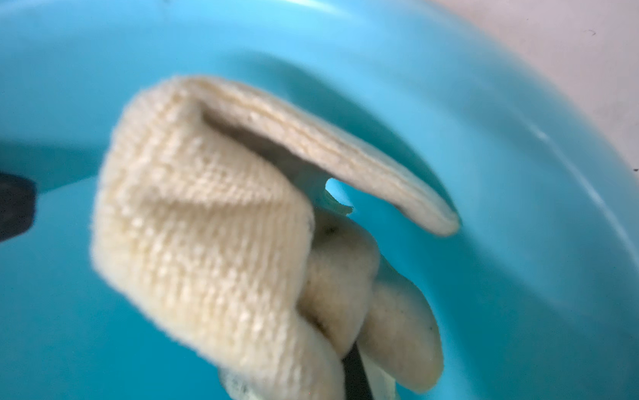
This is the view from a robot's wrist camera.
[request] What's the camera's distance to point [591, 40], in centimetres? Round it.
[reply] 24 centimetres
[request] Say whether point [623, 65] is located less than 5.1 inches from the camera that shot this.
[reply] nope
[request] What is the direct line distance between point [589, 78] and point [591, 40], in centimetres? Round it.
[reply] 4 centimetres
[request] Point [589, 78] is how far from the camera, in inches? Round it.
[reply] 9 inches
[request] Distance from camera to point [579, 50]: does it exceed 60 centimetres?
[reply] nope
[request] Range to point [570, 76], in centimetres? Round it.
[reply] 24 centimetres
